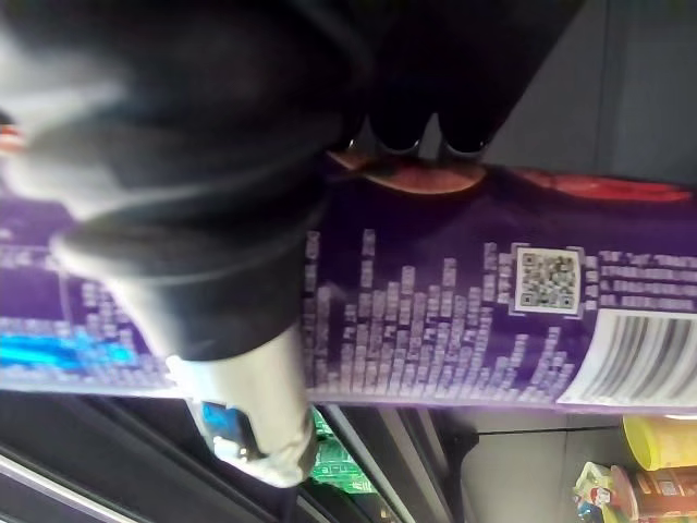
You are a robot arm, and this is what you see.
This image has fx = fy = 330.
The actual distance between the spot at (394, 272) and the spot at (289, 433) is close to 0.043 m.
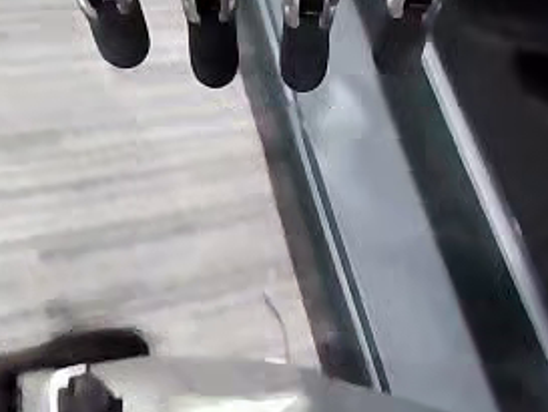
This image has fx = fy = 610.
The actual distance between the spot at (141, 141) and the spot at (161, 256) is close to 0.130 m.
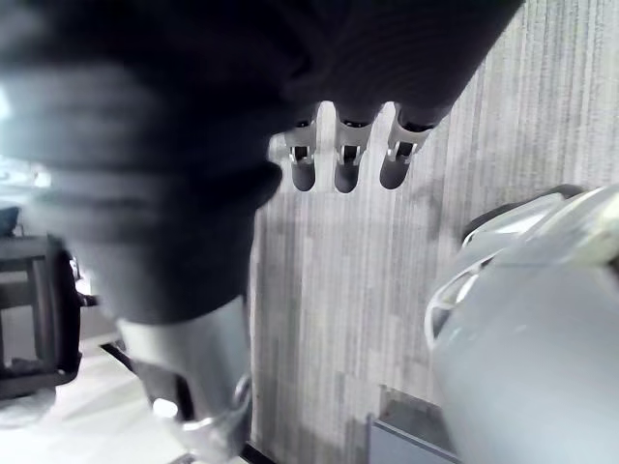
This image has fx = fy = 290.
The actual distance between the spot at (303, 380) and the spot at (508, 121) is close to 0.763 m.
